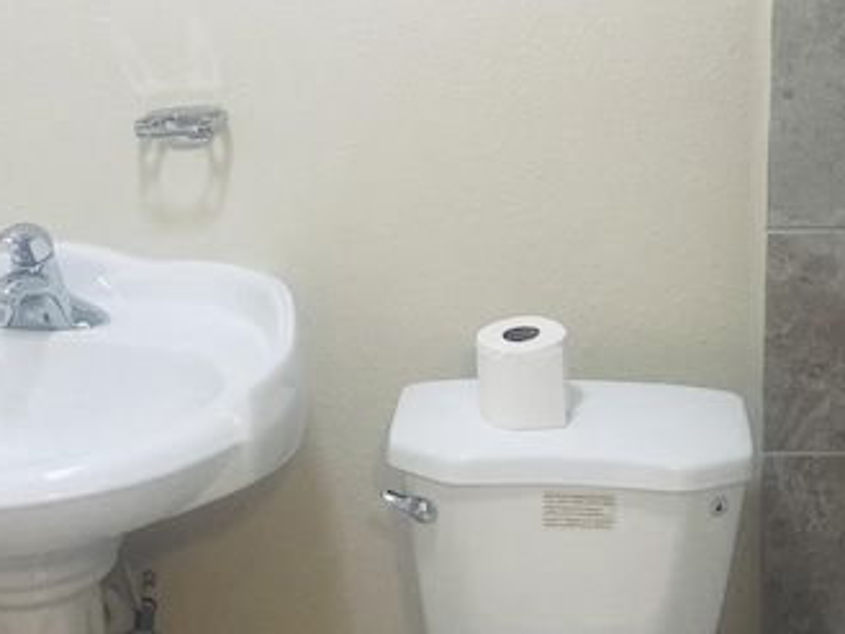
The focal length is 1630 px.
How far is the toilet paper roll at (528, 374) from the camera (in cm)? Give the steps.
Opposite edges: (522, 316), (522, 432)
True span: about 12.5 cm
Span in pixels = 432 - 316 = 116 px
Distance from the camera = focal length * true span / span in pixels = 1630 * 12.5 / 116 = 175.6 cm
